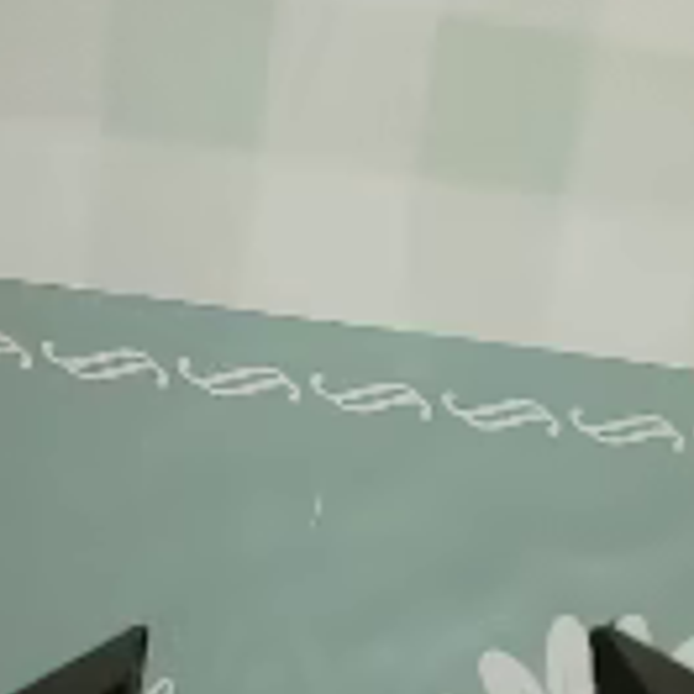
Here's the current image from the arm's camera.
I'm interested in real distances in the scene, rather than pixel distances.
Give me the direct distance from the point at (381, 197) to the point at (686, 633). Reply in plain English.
The segment joining the point at (381, 197) and the point at (686, 633) has a length of 15.6 centimetres.
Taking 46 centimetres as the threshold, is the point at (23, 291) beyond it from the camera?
no
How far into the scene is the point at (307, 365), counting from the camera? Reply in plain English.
From the lens, the point at (307, 365) is about 32.7 centimetres away.
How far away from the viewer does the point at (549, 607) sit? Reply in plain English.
Looking through the camera, the point at (549, 607) is about 34.4 centimetres away.
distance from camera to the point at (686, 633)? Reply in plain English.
In this image, the depth of the point at (686, 633) is roughly 34.8 centimetres.
